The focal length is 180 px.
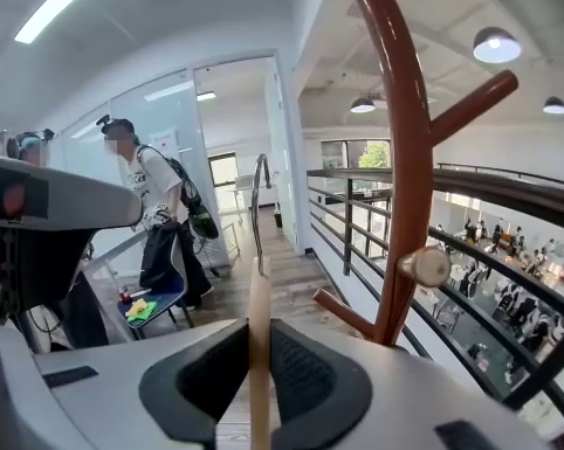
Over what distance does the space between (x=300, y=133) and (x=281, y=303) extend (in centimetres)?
170.5

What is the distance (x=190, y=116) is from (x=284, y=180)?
138.4 cm

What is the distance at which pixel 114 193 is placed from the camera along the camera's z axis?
8.1 centimetres

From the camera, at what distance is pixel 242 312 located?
134.1 cm

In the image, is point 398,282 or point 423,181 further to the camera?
point 398,282

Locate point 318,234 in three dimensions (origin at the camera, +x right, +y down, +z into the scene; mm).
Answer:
(482, 120, 2303)

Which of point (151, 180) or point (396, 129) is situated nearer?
point (396, 129)

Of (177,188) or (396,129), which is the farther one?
(177,188)

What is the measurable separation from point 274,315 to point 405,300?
131.6 cm

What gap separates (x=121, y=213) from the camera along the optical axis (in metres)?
0.087

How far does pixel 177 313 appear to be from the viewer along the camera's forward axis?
132.3 cm

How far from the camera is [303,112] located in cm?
444.1

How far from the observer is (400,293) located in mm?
148

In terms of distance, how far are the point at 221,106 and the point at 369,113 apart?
4.172 meters

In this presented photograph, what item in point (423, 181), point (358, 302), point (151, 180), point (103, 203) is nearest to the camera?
point (103, 203)

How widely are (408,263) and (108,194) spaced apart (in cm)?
22.2

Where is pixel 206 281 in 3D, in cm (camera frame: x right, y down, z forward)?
(-73.0, 54.9, 157.7)

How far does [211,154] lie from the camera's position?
185.98 inches

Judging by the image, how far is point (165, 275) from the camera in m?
0.913

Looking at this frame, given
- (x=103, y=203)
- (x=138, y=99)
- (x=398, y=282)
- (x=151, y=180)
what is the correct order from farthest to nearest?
(x=138, y=99) → (x=151, y=180) → (x=398, y=282) → (x=103, y=203)

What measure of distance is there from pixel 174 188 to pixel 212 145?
4.124 metres

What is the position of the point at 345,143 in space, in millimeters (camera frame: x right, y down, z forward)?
(2080, -2633, 5383)

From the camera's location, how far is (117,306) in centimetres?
80.0
